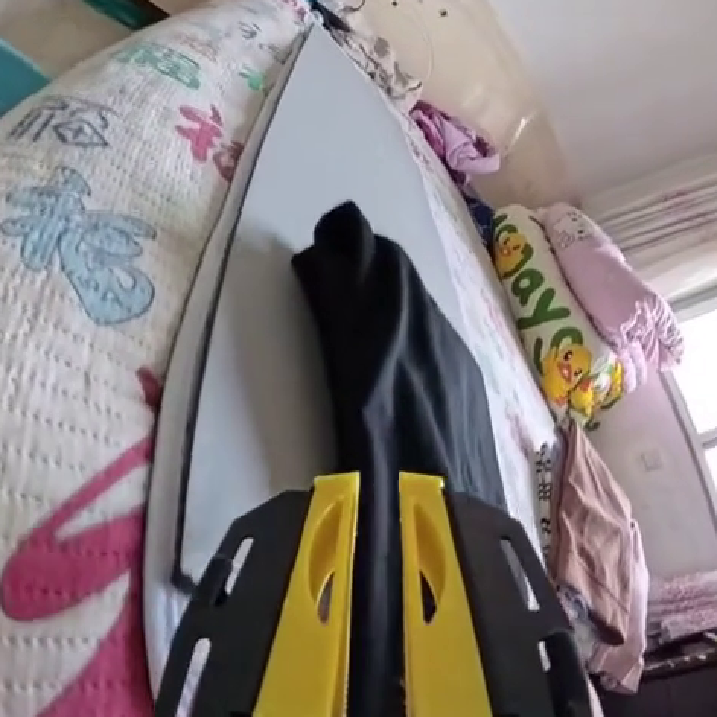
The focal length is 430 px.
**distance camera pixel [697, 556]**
approx. 1.309 m

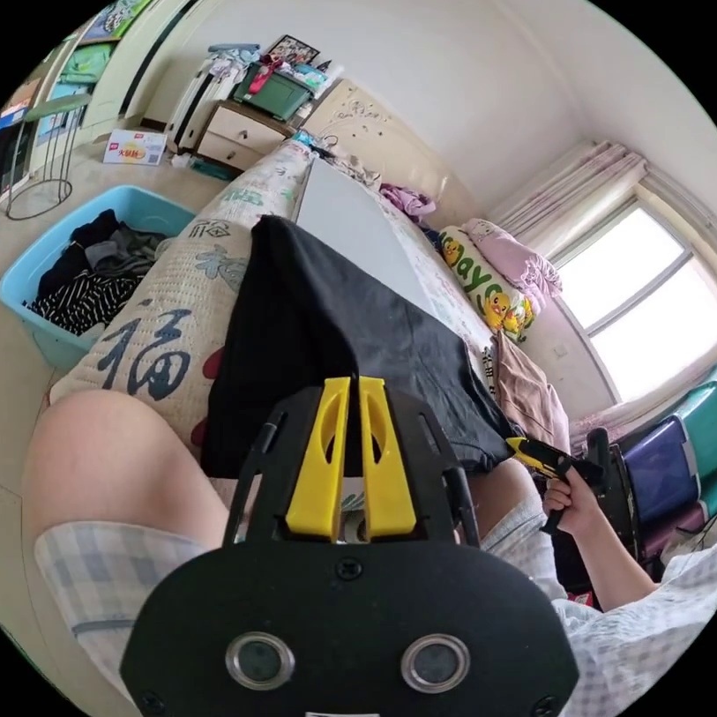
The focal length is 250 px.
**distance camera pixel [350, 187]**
approx. 1.167 m

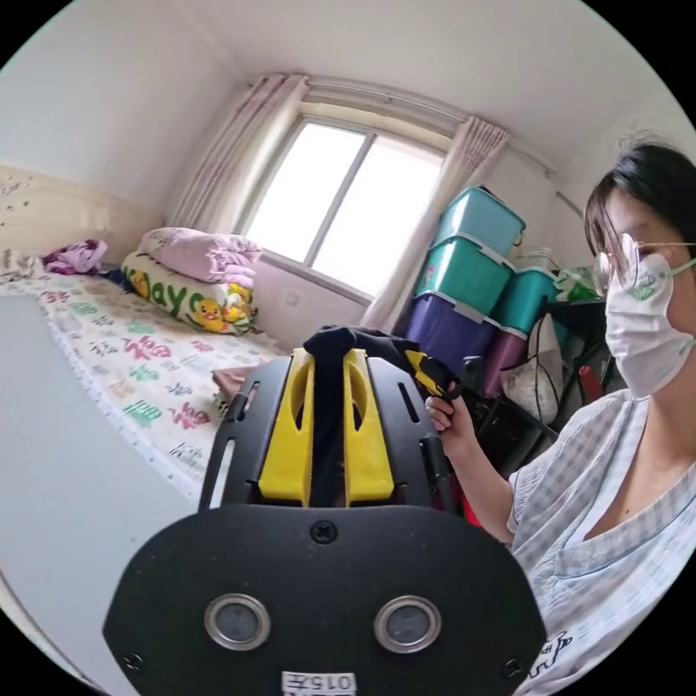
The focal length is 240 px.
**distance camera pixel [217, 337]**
approx. 1.349 m

